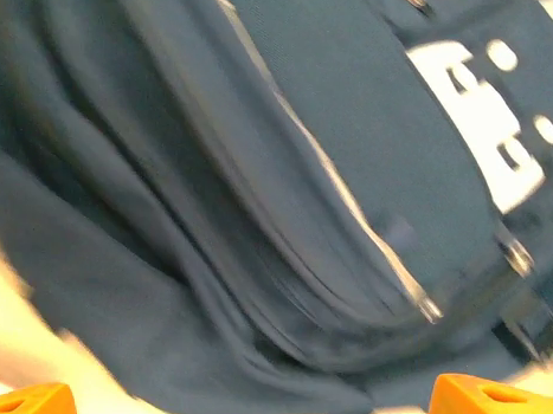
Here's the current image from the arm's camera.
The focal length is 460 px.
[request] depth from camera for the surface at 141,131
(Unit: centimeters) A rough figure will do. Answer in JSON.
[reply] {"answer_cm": 19}
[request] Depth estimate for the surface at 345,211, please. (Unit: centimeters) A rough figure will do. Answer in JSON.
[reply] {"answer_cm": 21}
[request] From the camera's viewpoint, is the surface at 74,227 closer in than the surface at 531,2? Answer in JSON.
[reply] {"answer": true}
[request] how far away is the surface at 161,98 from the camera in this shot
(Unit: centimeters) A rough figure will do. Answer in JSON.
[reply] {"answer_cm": 19}
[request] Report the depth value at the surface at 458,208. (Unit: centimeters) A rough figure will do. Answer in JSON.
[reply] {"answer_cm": 26}
